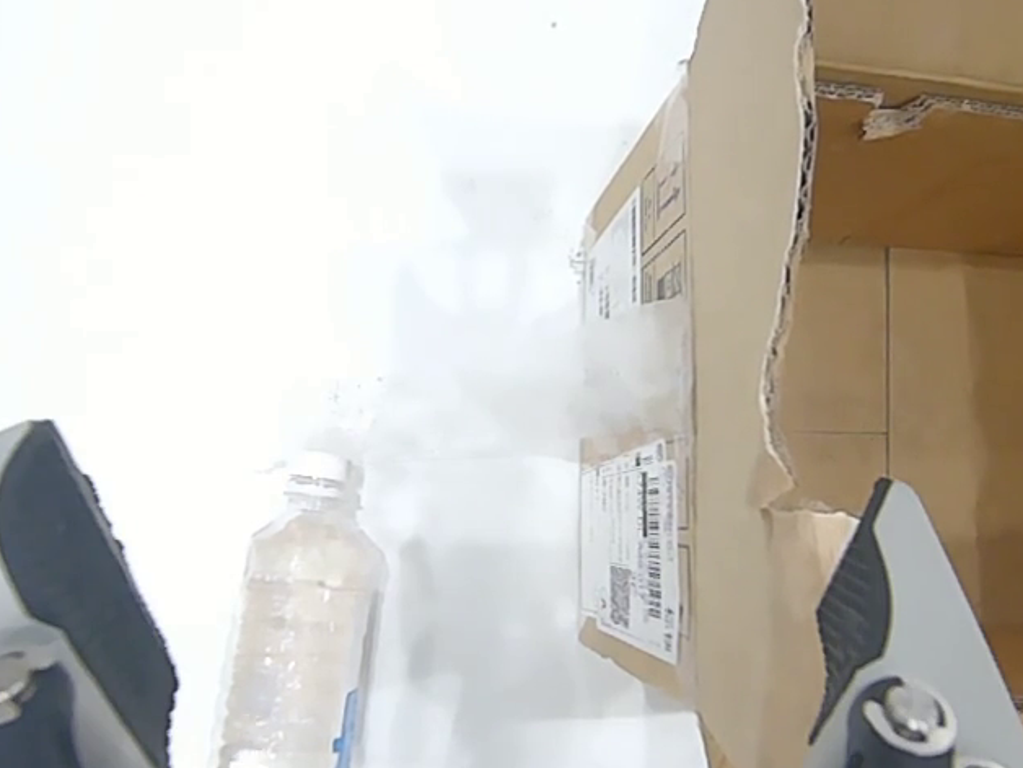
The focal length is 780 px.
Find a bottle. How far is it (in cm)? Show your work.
Pixel: (290, 666)
Edge pixels: (231, 645), (371, 666)
Apparent size = √((371 - 231)² + (666 - 645)²) = 142 px
Physical size ≈ 6.7 cm
Distance from the camera = focal length · physical size / apparent size = 780 · 6.7 / 142 = 36.8 cm
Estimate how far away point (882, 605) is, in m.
0.10
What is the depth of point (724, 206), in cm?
20.1
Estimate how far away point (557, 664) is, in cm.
42.1
